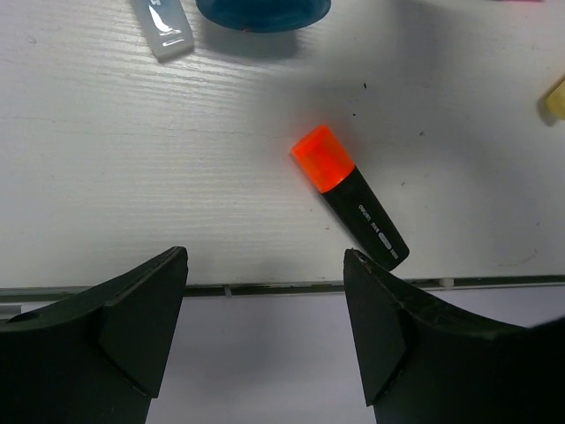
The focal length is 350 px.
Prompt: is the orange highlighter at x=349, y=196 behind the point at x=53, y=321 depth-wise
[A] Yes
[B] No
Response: [A]

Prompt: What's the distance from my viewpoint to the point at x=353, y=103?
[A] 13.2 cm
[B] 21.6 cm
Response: [B]

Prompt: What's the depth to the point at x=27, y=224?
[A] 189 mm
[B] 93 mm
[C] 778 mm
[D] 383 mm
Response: [A]

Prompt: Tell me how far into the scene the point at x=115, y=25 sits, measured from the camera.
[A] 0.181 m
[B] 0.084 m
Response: [A]

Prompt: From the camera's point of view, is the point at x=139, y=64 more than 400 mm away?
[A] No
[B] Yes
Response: [A]

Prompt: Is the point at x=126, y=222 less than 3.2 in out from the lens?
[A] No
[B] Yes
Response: [A]

